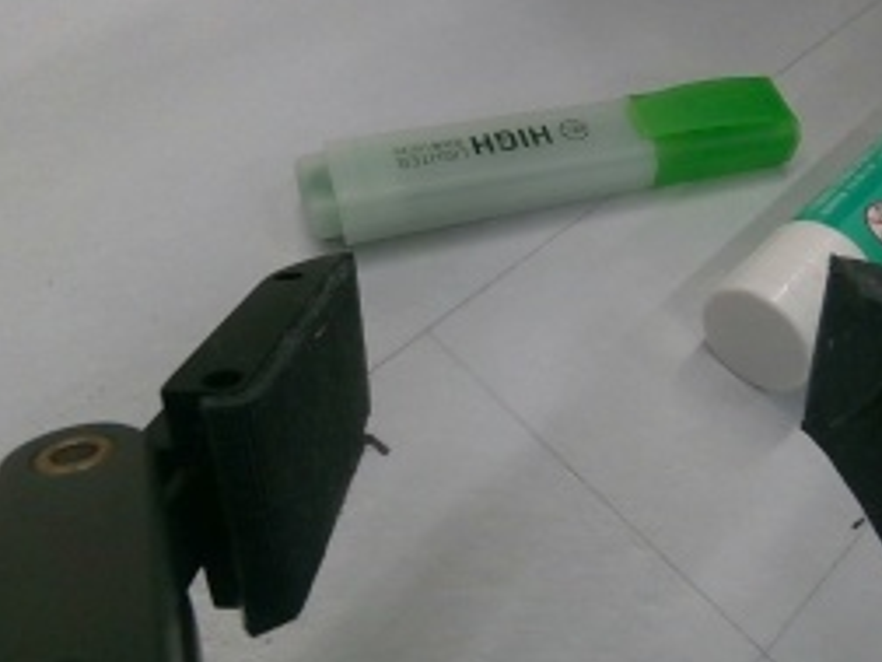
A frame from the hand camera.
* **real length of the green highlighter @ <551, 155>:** 120 millimeters.
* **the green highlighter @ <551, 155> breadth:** 22 millimeters.
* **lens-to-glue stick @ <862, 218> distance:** 155 millimeters.
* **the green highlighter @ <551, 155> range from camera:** 174 millimeters.
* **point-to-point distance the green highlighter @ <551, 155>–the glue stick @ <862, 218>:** 69 millimeters.
